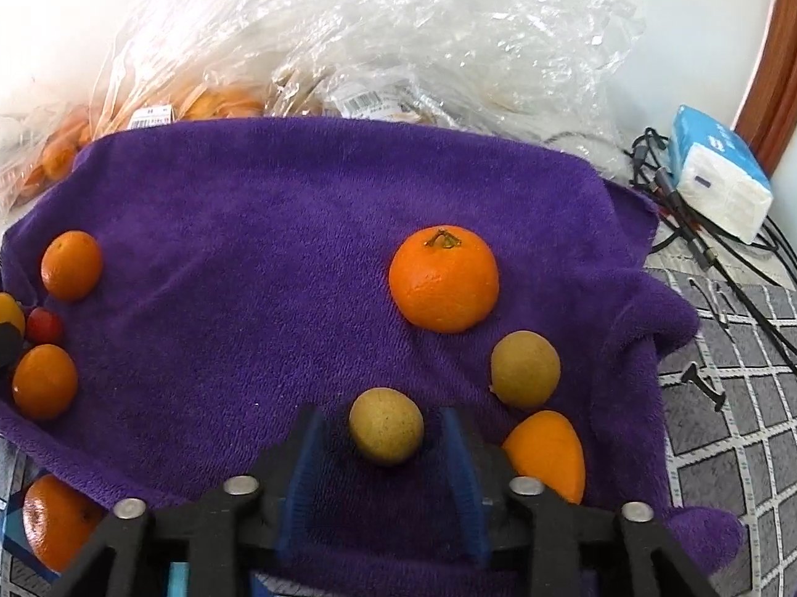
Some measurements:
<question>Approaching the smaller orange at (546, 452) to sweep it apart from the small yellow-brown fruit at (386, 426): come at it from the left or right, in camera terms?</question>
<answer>left</answer>
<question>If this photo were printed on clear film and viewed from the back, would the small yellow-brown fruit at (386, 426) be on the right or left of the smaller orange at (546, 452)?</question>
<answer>right</answer>
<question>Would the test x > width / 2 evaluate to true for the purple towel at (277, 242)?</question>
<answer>no</answer>
